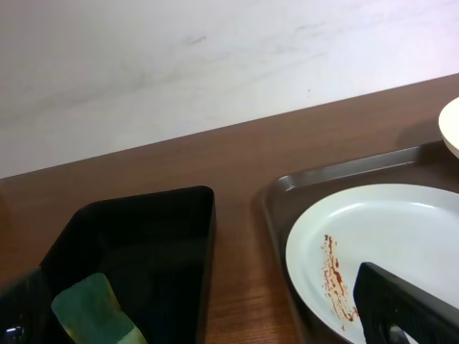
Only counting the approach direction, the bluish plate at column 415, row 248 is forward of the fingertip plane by 14.8 cm.
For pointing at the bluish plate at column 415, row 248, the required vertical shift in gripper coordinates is down.
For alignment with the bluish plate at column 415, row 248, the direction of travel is right.
